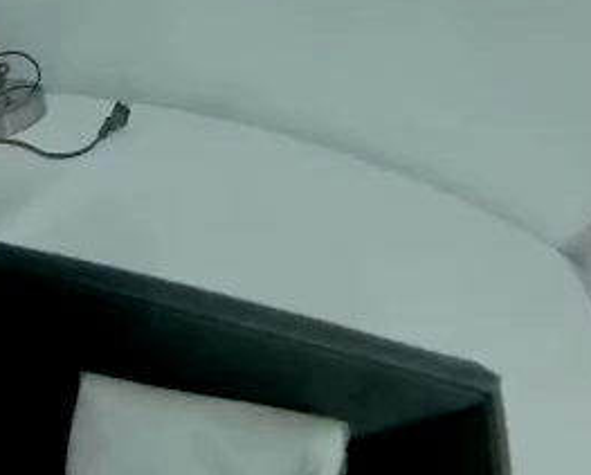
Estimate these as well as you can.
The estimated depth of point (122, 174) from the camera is 0.301 m.
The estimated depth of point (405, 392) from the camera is 0.112 m.
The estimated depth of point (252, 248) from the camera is 0.271 m.
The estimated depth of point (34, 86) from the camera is 0.359 m.
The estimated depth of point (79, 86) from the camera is 0.440 m.
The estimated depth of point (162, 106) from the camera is 0.448 m.
